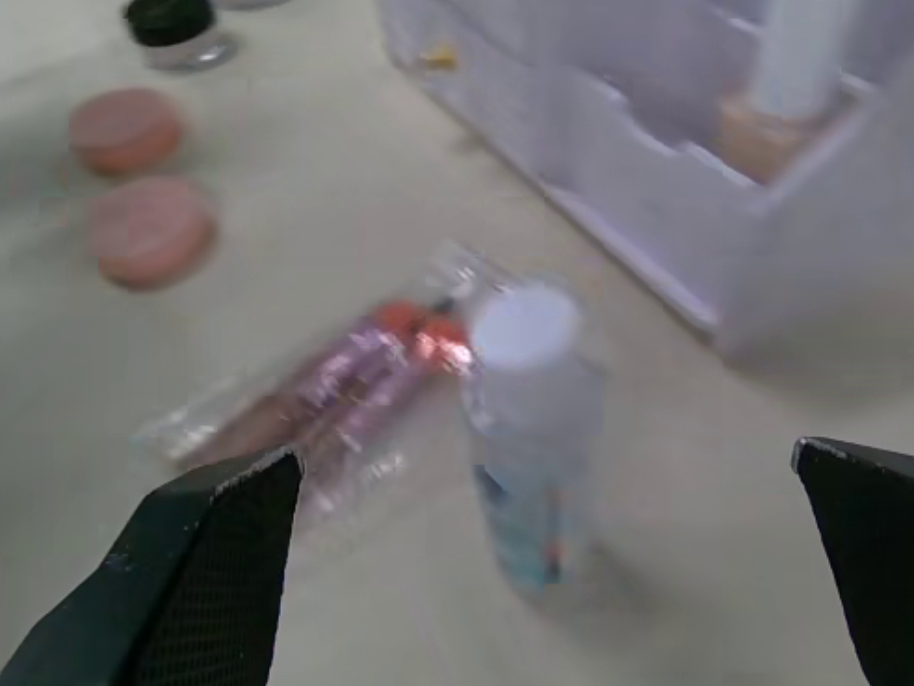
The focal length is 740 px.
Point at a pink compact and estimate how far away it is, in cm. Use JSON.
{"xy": [153, 227], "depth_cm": 30.6}
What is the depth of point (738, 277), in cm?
22.4
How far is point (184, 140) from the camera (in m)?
0.369
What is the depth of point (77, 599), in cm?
6.1
